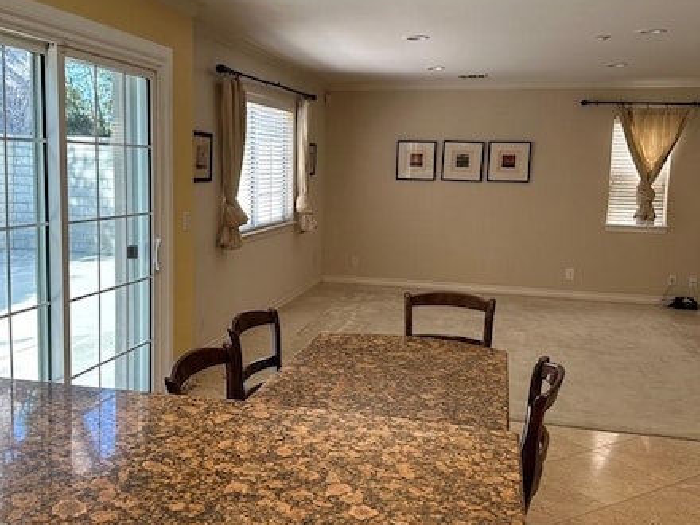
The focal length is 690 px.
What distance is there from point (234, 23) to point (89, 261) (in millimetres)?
2101

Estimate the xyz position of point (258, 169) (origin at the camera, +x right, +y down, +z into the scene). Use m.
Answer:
(-0.81, -0.82, 6.02)

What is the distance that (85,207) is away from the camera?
3.17 metres

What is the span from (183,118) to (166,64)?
365 millimetres

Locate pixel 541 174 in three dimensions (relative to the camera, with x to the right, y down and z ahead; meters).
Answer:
(2.10, -0.97, 7.64)

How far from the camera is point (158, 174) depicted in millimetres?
3714

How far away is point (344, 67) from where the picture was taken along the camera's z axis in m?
6.55

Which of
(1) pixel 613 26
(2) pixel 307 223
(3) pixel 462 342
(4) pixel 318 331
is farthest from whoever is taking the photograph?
(2) pixel 307 223

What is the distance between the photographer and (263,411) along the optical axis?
140cm

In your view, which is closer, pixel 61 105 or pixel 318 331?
pixel 61 105

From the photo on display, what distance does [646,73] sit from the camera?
6721 millimetres

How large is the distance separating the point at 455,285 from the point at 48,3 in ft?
19.6

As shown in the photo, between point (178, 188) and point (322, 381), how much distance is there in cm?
231

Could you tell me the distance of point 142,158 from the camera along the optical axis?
11.9 feet

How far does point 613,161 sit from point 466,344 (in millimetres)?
5655

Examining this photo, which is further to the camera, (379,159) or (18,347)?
(379,159)

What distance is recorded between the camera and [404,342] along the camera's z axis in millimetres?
2429

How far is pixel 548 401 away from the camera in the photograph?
1.70 meters

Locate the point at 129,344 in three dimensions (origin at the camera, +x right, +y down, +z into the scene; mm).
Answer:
(-1193, 443, 3684)

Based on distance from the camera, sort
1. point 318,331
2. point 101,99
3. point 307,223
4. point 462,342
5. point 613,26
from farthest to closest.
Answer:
point 307,223 > point 318,331 > point 613,26 > point 101,99 > point 462,342

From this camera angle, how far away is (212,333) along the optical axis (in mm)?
5139

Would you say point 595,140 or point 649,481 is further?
point 595,140

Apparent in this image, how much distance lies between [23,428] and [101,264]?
2.19 m
